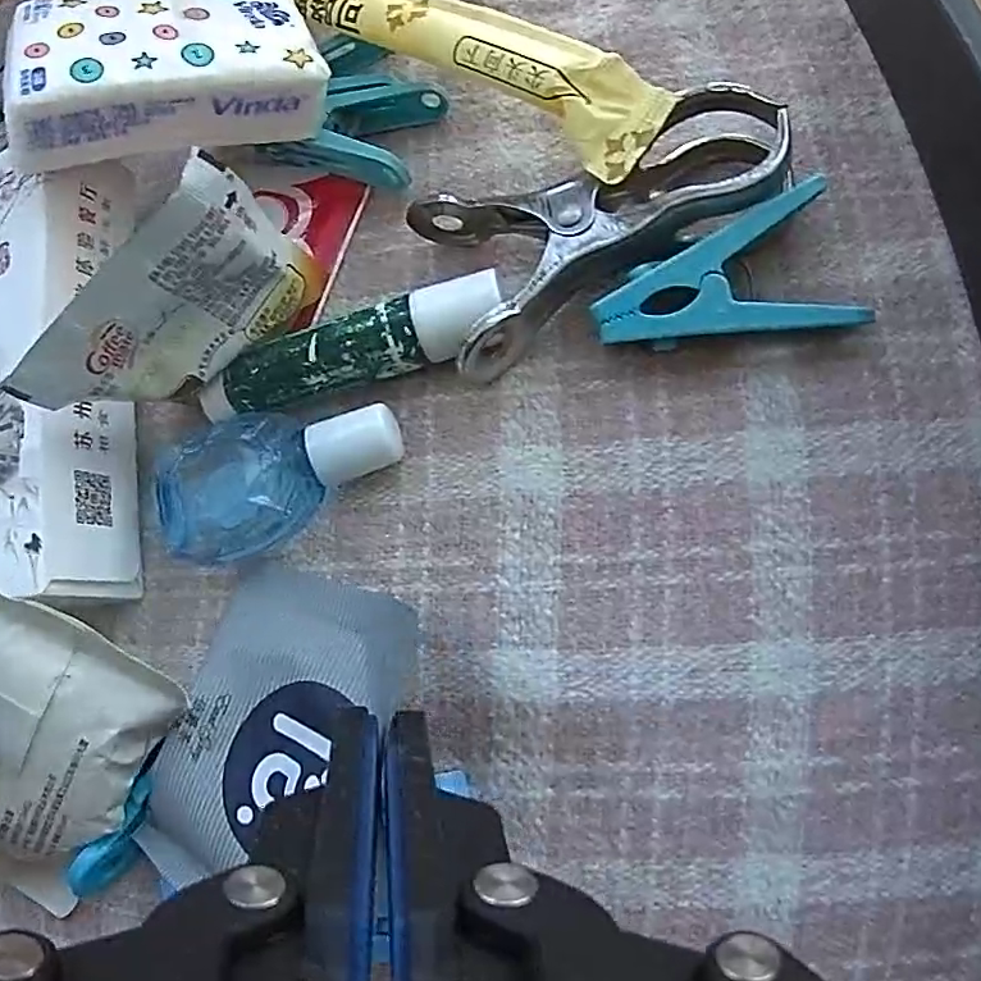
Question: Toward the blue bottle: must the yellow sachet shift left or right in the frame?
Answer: left

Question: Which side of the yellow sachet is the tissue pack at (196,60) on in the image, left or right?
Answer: left

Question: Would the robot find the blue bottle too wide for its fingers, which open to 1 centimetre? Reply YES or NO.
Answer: YES.

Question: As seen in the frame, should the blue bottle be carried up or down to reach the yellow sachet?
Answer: up

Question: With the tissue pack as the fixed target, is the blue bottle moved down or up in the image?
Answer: up

